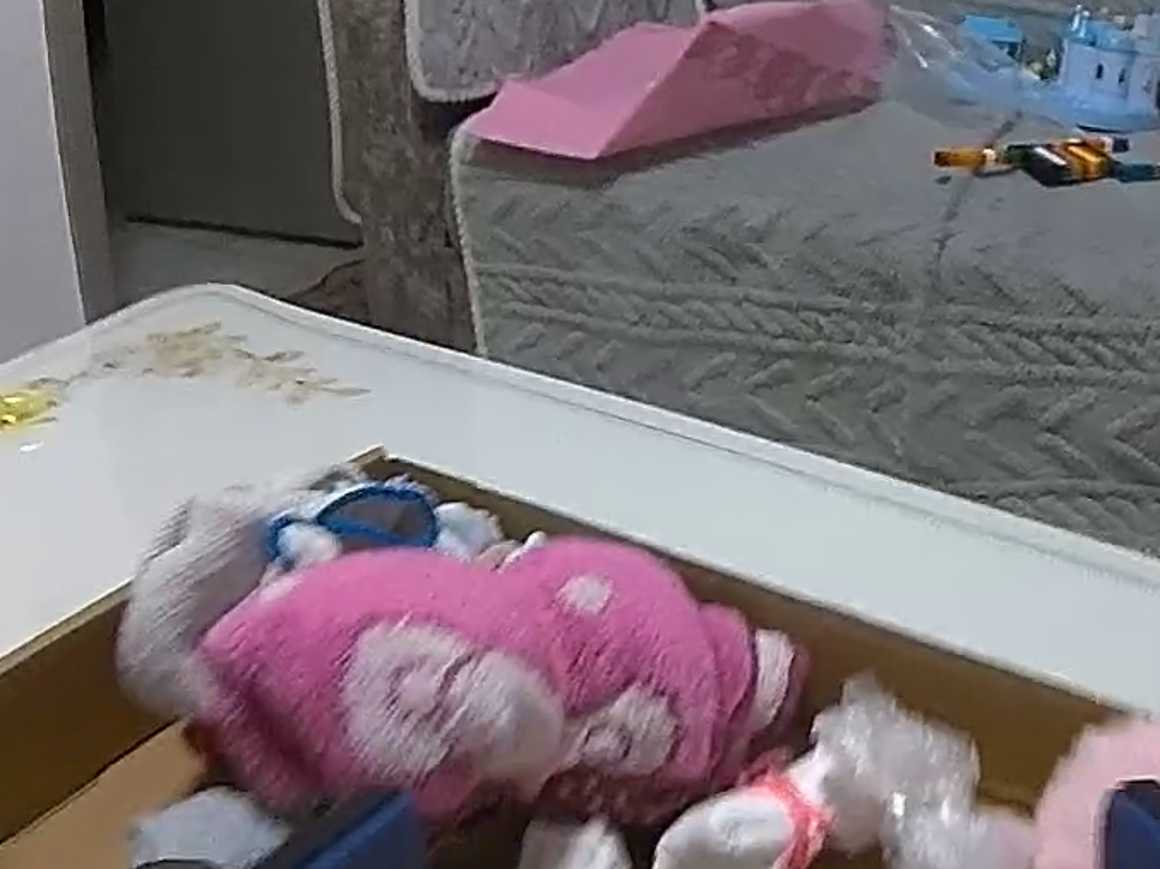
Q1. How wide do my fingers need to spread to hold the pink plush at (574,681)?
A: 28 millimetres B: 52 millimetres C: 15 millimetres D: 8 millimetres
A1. B

